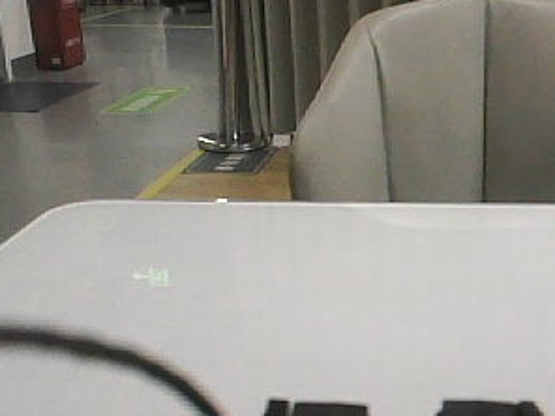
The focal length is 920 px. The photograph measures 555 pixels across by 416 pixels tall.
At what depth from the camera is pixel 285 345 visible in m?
0.599

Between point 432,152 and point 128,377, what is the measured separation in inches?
23.47

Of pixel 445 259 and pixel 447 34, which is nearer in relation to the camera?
pixel 445 259

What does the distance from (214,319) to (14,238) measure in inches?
8.82

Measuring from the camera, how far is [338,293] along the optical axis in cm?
67.2

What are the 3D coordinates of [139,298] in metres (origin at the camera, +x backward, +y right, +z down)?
(-0.673, -0.097, 0.065)

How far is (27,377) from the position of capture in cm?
57.9

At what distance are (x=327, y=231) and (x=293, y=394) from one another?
27.6 cm

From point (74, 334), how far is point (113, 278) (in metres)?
0.089

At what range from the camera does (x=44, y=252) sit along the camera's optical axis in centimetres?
75.1

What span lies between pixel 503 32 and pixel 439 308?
1.805 ft

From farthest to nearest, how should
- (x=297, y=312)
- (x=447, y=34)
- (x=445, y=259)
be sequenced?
(x=447, y=34) → (x=445, y=259) → (x=297, y=312)

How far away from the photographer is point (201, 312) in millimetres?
653

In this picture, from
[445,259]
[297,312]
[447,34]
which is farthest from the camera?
[447,34]

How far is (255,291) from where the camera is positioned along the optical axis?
0.681 metres

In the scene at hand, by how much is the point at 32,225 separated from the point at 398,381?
0.396 meters

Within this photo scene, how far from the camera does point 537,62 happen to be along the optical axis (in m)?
1.066

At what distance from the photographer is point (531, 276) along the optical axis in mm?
682

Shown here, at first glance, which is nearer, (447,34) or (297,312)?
(297,312)

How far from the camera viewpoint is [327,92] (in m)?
1.033

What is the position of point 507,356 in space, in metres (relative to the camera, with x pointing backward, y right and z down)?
(-0.562, 0.143, 0.093)

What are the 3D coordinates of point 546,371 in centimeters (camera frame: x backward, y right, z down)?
(-54.0, 16.2, 9.9)
